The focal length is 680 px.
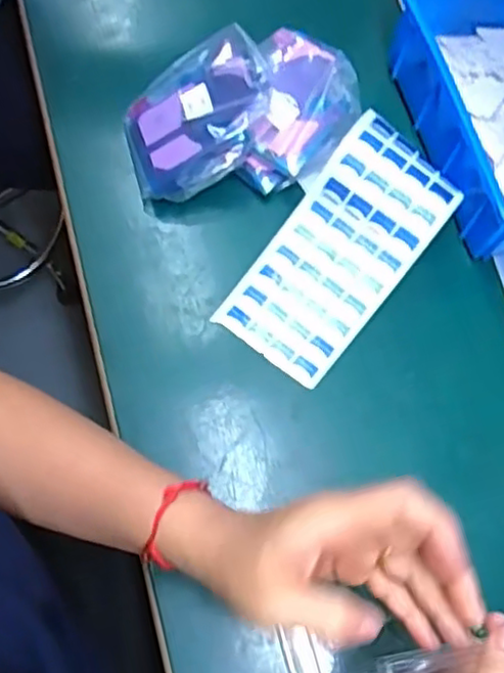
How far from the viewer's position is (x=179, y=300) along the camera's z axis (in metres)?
0.507

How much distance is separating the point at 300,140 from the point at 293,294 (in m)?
0.113

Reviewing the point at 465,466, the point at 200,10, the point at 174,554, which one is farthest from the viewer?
the point at 200,10

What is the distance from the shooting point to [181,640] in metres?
0.419

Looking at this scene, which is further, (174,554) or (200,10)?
(200,10)

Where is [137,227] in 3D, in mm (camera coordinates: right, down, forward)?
(-88, -79, 528)

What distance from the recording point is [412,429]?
486 mm

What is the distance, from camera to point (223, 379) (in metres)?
0.490

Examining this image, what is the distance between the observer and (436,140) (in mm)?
525

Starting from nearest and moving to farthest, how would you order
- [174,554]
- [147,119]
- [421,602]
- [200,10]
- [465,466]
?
[421,602] → [174,554] → [465,466] → [147,119] → [200,10]

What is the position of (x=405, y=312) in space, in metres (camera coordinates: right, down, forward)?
(0.108, -0.014, 0.500)

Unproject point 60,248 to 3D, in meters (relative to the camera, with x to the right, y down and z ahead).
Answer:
(-0.338, -0.149, 1.212)

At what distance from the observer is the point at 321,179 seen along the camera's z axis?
512 millimetres

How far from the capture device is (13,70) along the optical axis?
76.1 cm

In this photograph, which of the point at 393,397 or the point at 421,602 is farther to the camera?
the point at 393,397

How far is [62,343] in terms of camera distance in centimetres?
130.0

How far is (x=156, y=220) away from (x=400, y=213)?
17.9cm

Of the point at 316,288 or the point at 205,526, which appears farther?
the point at 316,288

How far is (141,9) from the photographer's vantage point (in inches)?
26.49

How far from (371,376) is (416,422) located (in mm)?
46

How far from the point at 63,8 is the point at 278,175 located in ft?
0.868

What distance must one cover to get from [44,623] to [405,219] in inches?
14.03

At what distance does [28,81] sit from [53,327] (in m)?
0.592
